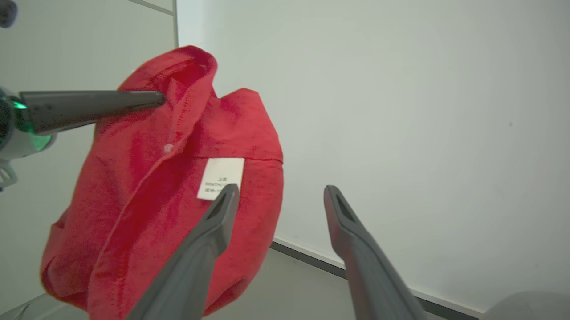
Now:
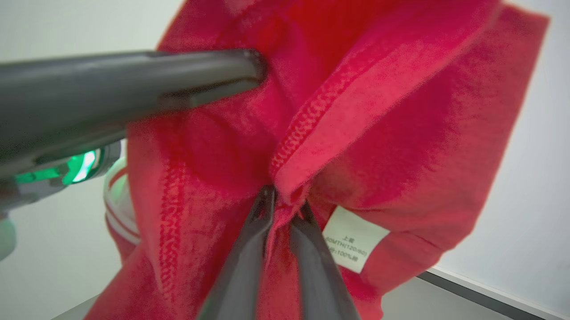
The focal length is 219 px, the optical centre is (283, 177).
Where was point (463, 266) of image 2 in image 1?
hidden
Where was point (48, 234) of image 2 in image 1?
out of view
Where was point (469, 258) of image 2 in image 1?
hidden
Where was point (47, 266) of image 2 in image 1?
out of view
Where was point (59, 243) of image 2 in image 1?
out of view
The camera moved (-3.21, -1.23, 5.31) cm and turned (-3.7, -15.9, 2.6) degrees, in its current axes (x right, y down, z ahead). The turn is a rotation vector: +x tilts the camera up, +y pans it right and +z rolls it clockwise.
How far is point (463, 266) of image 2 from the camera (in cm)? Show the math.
In image 1: hidden, so can't triangulate
Depth ~ 62.7 cm
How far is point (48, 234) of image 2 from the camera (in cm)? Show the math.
In image 1: out of view, so can't triangulate
Depth ~ 42.5 cm
